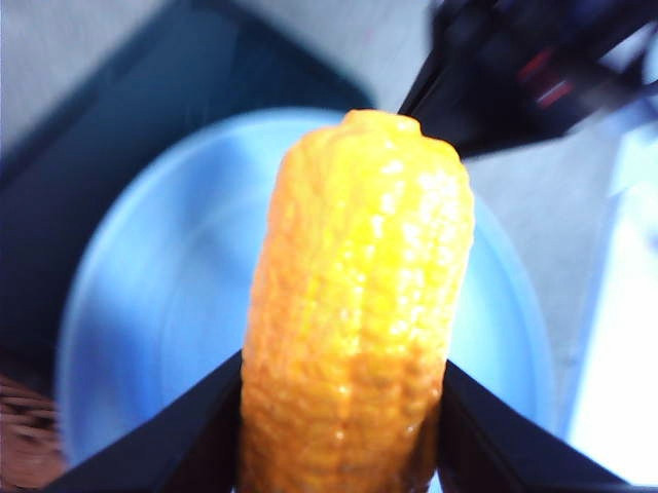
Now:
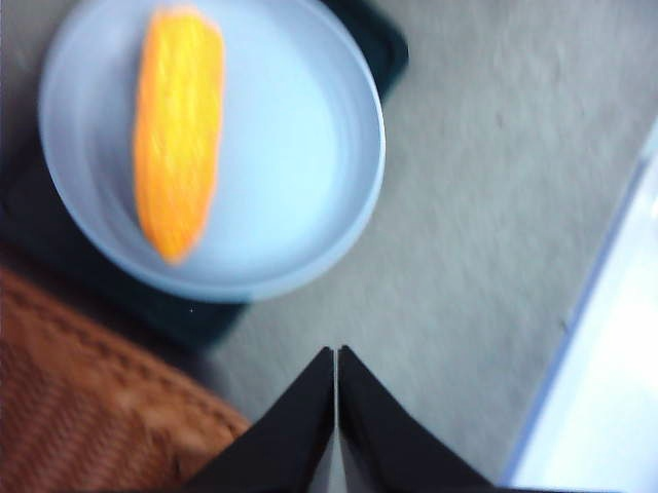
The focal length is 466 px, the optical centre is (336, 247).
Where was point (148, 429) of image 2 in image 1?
out of view
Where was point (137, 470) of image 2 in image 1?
out of view
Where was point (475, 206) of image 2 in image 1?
hidden
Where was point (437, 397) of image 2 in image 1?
hidden
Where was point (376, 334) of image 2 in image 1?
hidden
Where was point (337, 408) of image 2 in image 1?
on the gripper
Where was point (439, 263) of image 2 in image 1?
hidden
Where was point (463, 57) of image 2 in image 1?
hidden
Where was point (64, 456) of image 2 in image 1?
out of view
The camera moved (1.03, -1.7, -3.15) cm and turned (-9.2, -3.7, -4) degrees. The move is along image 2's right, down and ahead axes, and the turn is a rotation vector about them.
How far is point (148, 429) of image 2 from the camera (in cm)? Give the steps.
Same point in image 1: out of view, so can't triangulate
Depth ≈ 27.3 cm
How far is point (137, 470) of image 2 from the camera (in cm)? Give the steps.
Same point in image 1: out of view, so can't triangulate
Depth ≈ 27.1 cm
